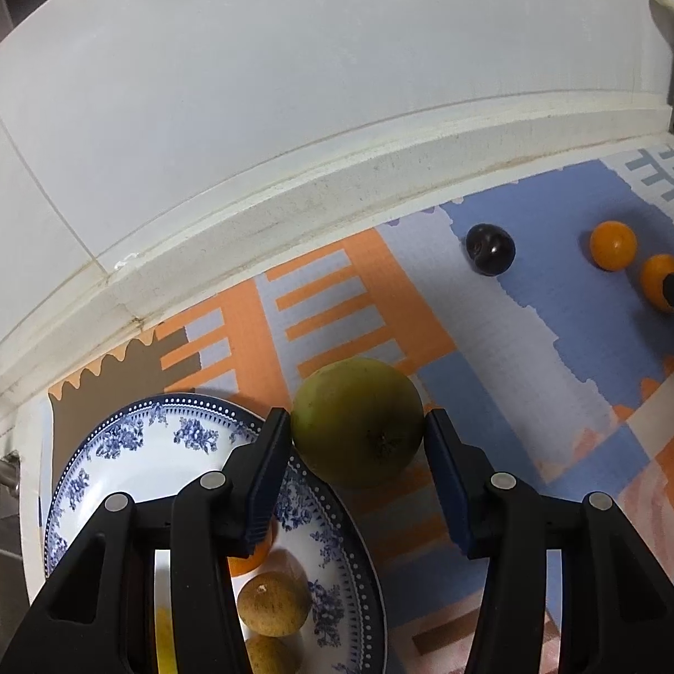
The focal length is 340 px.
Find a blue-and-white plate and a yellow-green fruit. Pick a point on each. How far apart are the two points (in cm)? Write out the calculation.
Blue-and-white plate: at (159, 442), depth ≈ 15.5 cm
Yellow-green fruit: at (356, 417), depth ≈ 10.5 cm
Gap across the image ≈ 11.2 cm
Depth gap = 15.5 - 10.5 = 5.0 cm
Straight-line distance = √(gap across the image² + depth gap²) = √(11.2² + 5.0²) = 12.3 cm
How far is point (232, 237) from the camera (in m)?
0.217
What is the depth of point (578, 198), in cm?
21.2
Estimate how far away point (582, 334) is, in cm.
15.2
